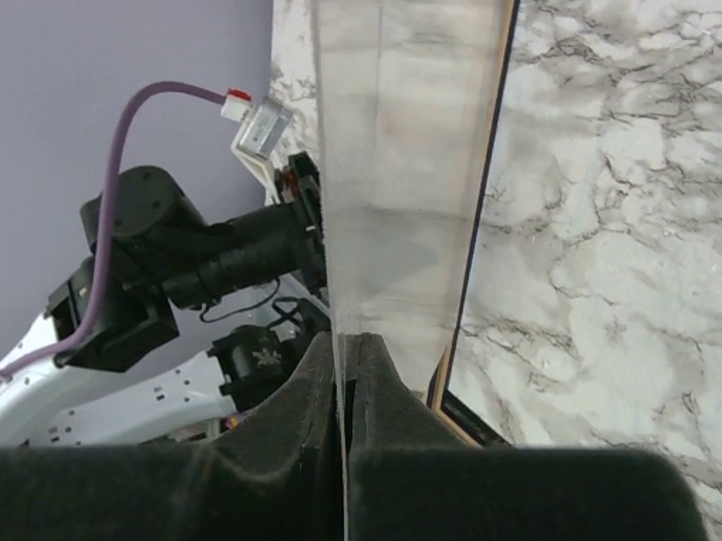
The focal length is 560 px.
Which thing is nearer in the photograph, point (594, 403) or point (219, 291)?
point (594, 403)

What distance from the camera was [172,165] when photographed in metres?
0.79

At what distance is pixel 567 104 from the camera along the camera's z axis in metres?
0.37

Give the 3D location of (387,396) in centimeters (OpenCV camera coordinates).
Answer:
(0.4, 2.1, 9.3)

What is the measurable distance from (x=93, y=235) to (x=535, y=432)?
0.35 meters

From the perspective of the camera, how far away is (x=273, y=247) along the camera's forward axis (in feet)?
1.38

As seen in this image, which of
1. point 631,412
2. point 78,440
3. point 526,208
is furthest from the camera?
point 78,440

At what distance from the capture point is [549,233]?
15.59 inches

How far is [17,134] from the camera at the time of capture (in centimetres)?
68.3

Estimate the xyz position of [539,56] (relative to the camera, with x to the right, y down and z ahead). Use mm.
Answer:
(123, -148, 380)

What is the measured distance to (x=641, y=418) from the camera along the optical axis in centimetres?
35.4

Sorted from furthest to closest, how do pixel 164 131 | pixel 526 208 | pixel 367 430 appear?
1. pixel 164 131
2. pixel 526 208
3. pixel 367 430

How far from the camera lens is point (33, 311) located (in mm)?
777

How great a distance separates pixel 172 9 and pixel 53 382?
0.50 meters

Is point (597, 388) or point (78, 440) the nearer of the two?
point (597, 388)

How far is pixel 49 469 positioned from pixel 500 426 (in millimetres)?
472

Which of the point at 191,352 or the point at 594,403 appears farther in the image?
the point at 191,352

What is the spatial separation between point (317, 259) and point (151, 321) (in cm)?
13.3

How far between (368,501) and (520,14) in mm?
422

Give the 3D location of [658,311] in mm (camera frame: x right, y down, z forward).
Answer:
(182, 25, 334)

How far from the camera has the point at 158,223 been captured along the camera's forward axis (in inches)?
14.87

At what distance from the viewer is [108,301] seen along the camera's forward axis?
1.341 feet

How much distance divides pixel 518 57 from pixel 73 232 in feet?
2.07
